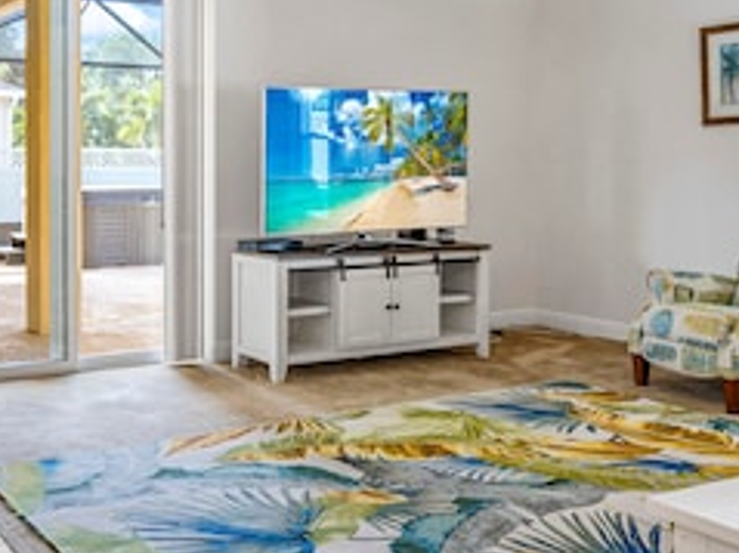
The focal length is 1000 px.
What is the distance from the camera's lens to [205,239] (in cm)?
554

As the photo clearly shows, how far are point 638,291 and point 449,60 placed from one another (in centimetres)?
184

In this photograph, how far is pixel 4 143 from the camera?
5793mm

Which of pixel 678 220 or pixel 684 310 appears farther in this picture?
pixel 678 220

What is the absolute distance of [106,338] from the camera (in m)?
5.94

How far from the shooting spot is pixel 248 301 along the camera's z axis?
5412 mm

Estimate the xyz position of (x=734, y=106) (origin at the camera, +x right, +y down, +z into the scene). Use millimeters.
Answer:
(1969, -967, 5940)

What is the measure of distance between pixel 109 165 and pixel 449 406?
487cm

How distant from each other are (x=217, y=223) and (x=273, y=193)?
1.29 feet

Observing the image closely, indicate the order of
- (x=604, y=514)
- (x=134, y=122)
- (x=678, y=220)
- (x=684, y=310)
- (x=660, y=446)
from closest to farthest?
(x=604, y=514), (x=660, y=446), (x=684, y=310), (x=678, y=220), (x=134, y=122)

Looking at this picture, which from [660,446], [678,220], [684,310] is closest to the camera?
[660,446]

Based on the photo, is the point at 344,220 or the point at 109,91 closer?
the point at 344,220

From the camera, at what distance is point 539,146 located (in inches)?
277

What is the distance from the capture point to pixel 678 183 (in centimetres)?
628

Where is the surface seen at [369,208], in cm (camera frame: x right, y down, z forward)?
(-2, -40, 577)

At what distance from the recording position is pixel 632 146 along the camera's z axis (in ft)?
21.4

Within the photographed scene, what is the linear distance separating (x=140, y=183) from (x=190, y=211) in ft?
12.0

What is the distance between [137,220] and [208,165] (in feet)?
13.0

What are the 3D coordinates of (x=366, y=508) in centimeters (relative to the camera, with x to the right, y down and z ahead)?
(-3, 73, 332)

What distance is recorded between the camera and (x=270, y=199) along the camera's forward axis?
17.7 feet

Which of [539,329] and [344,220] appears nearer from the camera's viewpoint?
[344,220]

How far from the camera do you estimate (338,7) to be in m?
5.94

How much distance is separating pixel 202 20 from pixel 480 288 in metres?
2.22
